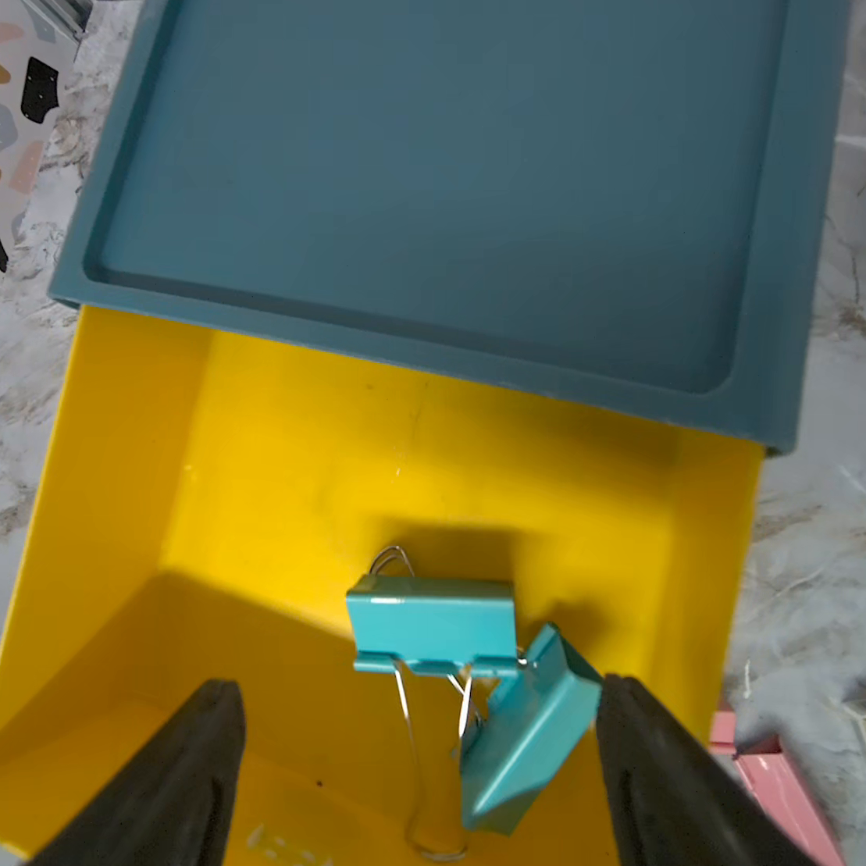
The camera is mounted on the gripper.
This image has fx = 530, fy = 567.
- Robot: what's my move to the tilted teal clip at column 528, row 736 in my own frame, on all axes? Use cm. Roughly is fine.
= right: 3, down: 5, forward: 3
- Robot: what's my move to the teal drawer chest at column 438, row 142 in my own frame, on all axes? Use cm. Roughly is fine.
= right: 0, up: 8, forward: 8
